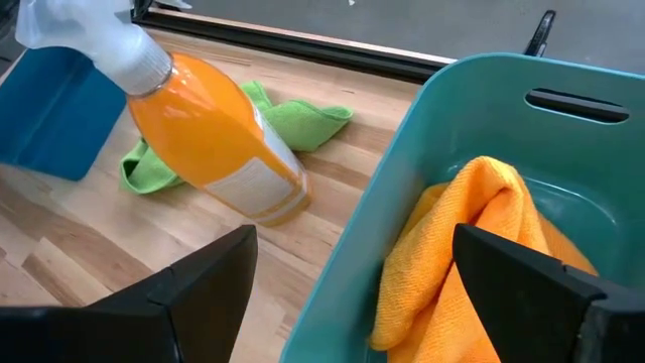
**Question:** Please say which is farther from the gripper's fingertips: the lime green towel seen at <305, 124> or the orange spray bottle.
**Answer:** the lime green towel

**Question:** Suppose the gripper doesn't move. Would the teal basket seen at <574, 154> need to move left to come in line with it? Answer yes or no.
**Answer:** yes

**Question:** do the fingertips undershoot the teal basket seen at <574, 154> when the gripper goes 20 centimetres forward? Answer yes or no.
**Answer:** no

